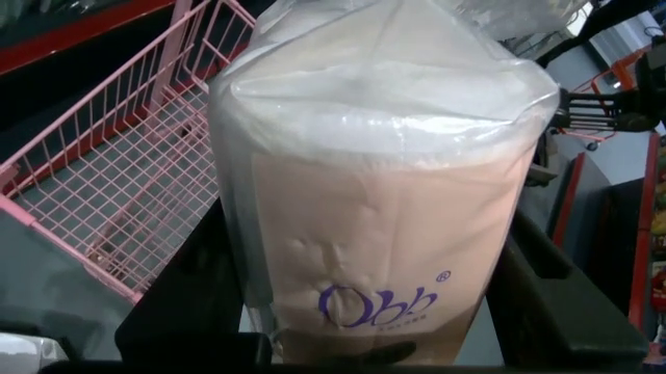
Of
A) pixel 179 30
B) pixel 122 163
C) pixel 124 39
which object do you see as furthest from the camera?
pixel 122 163

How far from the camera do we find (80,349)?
918 mm

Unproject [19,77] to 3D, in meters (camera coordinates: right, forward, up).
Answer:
(-0.633, 0.694, 0.225)

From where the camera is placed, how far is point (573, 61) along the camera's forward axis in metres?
2.856

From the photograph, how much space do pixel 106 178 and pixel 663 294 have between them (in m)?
2.120

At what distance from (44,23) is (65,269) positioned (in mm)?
649

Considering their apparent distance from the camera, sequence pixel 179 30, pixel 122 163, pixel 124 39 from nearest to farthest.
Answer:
pixel 179 30
pixel 124 39
pixel 122 163

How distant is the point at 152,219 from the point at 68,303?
31.2 centimetres

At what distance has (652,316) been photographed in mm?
1326

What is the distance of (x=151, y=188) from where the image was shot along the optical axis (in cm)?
114.8

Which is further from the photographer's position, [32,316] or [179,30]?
[32,316]

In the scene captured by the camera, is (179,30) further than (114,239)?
No

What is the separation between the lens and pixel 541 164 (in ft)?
5.910

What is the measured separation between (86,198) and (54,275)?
25.1 centimetres

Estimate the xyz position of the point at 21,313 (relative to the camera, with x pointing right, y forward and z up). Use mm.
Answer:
(-795, 878, -326)

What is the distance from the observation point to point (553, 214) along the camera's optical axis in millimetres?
2030

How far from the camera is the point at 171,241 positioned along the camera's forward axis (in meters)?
1.122

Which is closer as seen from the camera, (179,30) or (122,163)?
(179,30)

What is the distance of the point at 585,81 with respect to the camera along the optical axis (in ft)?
9.311

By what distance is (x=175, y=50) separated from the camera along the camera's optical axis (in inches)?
24.50

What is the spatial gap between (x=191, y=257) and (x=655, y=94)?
1845 mm

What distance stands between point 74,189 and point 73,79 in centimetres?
41.4

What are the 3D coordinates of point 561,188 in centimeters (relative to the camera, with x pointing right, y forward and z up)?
(148.1, 215.8, -0.8)
